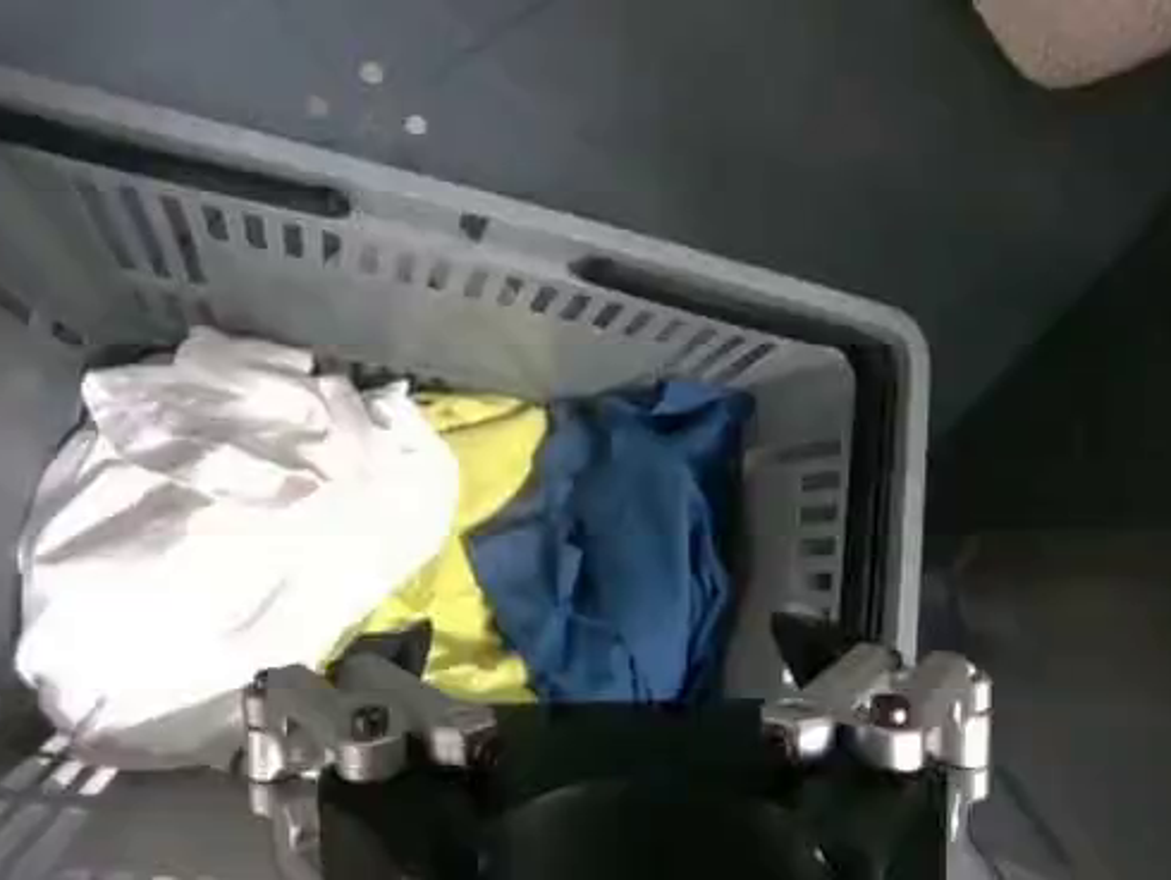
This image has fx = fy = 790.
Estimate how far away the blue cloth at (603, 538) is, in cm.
44.9
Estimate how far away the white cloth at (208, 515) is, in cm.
37.7
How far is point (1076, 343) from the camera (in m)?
0.70
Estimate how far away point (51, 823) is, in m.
0.33
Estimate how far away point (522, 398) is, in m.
0.47
